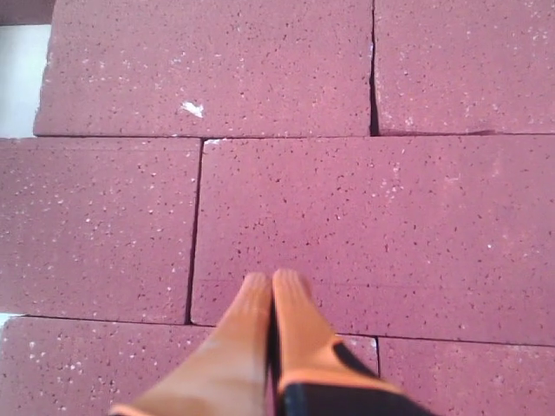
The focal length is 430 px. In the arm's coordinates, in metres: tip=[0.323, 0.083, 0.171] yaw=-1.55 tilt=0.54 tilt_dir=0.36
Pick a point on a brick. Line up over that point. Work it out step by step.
Brick: at (97, 212)
Spot straight below the gripper: (315, 279)
Gap right in the picture ~ -0.145 m
Gap up in the picture ~ 0.040 m
Picture right, in the arm's axes = (cos(yaw), sin(yaw)) = (cos(-1.55), sin(-1.55)) = (0.021, -1.000)
Picture up, in the arm's axes = (-sin(yaw), cos(yaw)) = (1.000, 0.021)
Move = gap right * picture right + gap up * picture up = -0.145 * (0.021, -1.000) + 0.040 * (1.000, 0.021) = (0.037, 0.146) m
Goal = tip + move = (0.323, 0.083) + (0.037, 0.146) = (0.360, 0.229) m
Length of the move = sqrt(0.037**2 + 0.146**2) = 0.151 m
Already lined up (within 0.02 m)? 0.151 >= 0.02, so no
